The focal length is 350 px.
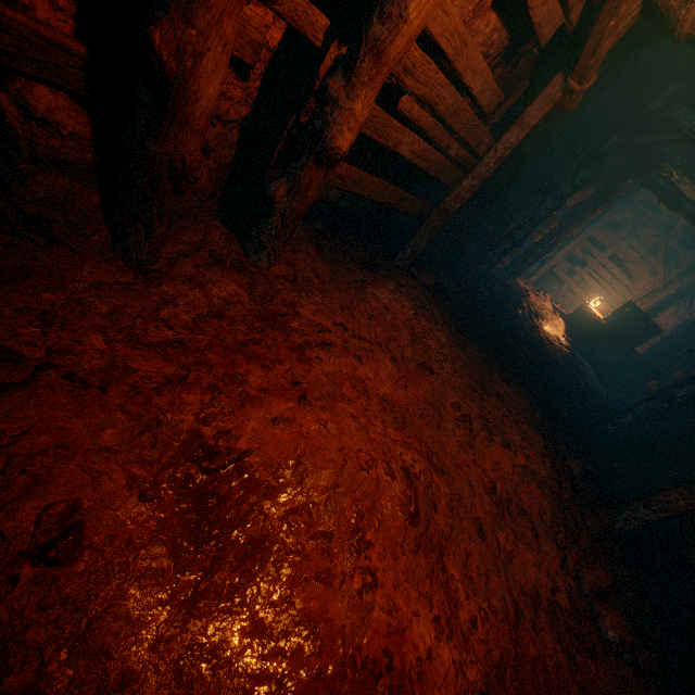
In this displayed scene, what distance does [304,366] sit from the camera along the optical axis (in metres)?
2.66

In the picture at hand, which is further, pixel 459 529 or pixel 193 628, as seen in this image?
pixel 459 529

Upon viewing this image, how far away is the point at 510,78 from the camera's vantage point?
4.31 meters

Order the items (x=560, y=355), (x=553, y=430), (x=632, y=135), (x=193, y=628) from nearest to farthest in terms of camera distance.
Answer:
(x=193, y=628), (x=553, y=430), (x=632, y=135), (x=560, y=355)

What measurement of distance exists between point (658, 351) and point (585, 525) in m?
12.7

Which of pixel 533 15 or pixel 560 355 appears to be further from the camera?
pixel 560 355

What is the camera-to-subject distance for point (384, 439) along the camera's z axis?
8.71 feet

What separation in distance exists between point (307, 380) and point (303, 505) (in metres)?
0.89

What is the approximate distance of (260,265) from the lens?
128 inches

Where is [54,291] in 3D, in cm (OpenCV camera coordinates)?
(-162, -31, 192)

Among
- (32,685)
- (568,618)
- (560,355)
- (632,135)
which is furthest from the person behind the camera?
(560,355)

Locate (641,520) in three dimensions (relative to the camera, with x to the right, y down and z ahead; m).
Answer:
(3.20, 1.89, 3.79)

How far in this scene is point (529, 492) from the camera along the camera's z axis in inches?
138

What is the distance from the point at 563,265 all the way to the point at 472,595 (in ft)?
51.8

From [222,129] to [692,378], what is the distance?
8.05 meters

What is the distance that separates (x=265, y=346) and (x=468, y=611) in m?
2.26

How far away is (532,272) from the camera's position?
1564cm

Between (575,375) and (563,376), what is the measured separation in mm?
1159

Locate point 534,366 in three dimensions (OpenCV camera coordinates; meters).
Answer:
(3.64, 0.37, 6.75)

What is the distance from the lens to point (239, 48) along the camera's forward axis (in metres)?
2.01

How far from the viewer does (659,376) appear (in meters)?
8.23

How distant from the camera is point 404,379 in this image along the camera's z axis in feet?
11.9

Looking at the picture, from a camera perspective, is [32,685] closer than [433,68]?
Yes
